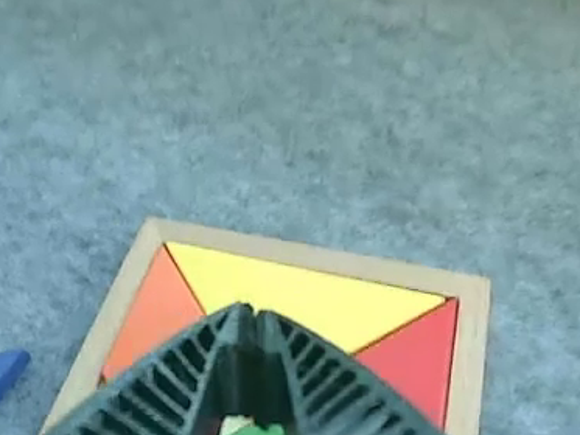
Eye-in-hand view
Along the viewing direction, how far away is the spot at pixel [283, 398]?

10.8 cm

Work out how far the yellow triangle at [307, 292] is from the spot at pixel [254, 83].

11.8 cm

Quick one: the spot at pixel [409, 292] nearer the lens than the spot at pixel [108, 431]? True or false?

false

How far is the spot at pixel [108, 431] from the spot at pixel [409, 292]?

15.1 cm

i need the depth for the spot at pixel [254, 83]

30.9 cm

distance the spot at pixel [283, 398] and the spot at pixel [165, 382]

1.8 cm

